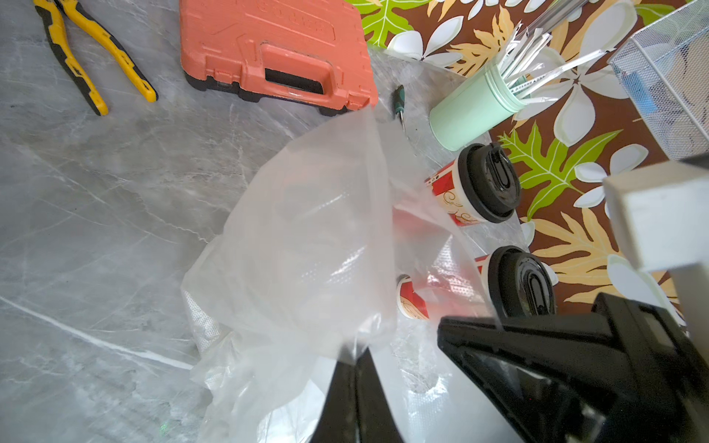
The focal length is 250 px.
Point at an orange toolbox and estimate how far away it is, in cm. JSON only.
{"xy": [286, 50], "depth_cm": 33.2}
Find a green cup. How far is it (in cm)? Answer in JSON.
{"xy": [481, 103], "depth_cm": 45.7}
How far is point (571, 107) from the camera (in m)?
0.58
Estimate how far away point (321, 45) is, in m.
0.37
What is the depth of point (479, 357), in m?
0.14
